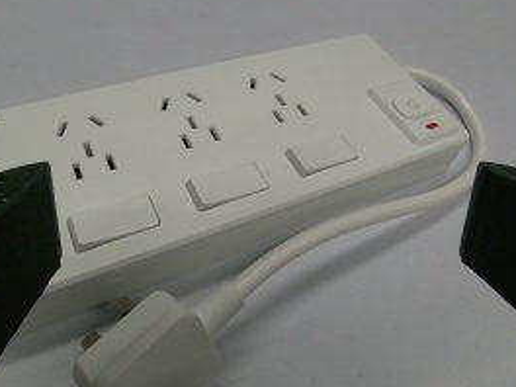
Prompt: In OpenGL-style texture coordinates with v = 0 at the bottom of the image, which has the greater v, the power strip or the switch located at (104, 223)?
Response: the power strip

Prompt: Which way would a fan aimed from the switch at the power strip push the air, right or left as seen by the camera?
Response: right

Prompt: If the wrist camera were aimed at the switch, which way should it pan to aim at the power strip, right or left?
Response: right

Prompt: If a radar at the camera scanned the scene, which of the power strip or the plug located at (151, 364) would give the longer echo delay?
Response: the power strip

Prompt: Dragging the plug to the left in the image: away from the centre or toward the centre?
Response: away from the centre

